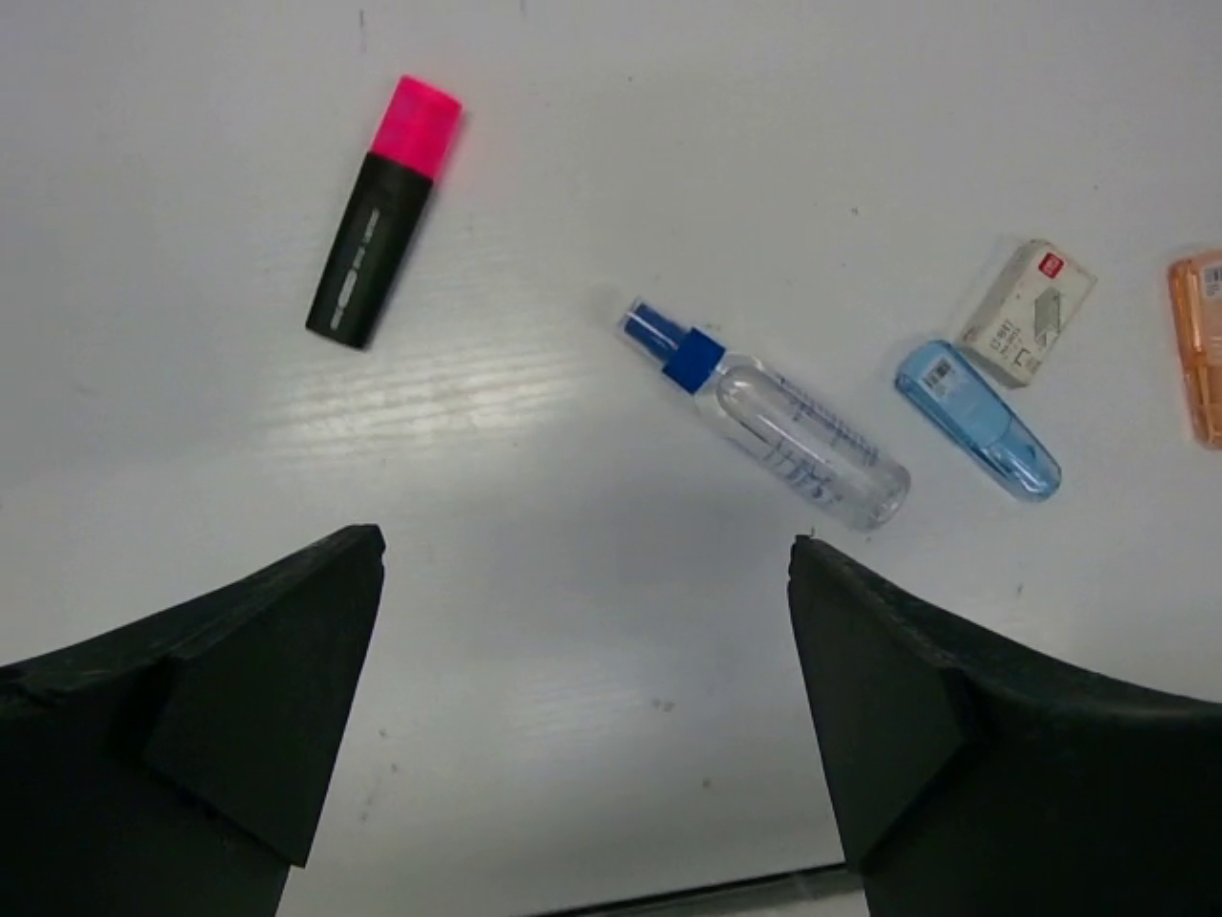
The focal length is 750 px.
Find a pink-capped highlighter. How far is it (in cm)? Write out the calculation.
Pixel: (401, 170)
Edges: (331, 339), (434, 88)
Size in the image = √((434 - 331)² + (339 - 88)²) = 271 px
Actual size ≈ 10.2 cm
Depth = focal length · actual size / size in the image = 750 · 10.2 / 271 = 28.2 cm
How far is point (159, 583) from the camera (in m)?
0.297
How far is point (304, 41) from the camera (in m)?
0.290
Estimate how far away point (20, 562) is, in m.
0.292
